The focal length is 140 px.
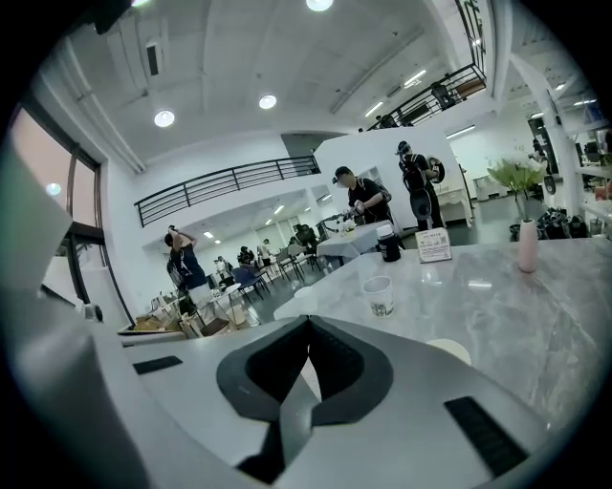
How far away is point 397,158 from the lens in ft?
8.810

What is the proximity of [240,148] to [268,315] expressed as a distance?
4919 millimetres

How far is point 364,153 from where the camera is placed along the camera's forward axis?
3.255 meters

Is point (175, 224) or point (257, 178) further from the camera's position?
point (257, 178)

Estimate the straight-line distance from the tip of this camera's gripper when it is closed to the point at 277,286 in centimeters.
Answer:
352.4

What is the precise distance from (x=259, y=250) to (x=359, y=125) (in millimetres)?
6944

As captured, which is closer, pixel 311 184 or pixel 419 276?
pixel 419 276

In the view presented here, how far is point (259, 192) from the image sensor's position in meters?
4.030

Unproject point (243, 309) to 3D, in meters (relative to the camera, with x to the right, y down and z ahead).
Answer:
(-1.338, 1.275, 2.645)

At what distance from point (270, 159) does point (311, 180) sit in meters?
1.586

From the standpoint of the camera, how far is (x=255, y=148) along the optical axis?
13.495ft

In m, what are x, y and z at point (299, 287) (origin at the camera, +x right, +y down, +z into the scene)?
(-0.188, 0.803, 2.768)

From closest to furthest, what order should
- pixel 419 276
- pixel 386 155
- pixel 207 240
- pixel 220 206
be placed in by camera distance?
pixel 419 276 → pixel 386 155 → pixel 220 206 → pixel 207 240

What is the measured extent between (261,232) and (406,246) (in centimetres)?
472.4

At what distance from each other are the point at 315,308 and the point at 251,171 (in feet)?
15.607

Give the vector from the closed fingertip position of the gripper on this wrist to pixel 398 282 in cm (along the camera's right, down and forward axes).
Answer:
(30.4, 6.5, 32.6)

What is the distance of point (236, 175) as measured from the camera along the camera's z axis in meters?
3.837

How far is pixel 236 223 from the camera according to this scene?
16.141 feet

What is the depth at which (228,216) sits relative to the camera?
4032 mm

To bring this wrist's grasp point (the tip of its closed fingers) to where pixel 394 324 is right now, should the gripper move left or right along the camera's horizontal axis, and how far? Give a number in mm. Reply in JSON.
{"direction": "right", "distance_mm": 202}

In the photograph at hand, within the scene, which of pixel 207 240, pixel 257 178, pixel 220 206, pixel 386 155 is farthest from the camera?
pixel 207 240

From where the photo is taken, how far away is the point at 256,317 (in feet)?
7.137

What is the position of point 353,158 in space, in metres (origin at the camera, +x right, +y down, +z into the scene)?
(1.224, -2.491, 3.564)

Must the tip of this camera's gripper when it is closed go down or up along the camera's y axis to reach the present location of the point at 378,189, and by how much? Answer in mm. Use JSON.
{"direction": "up", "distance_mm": 781}

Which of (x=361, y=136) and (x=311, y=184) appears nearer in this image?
(x=361, y=136)

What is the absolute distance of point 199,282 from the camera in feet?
4.985

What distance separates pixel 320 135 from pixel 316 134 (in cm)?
20.9
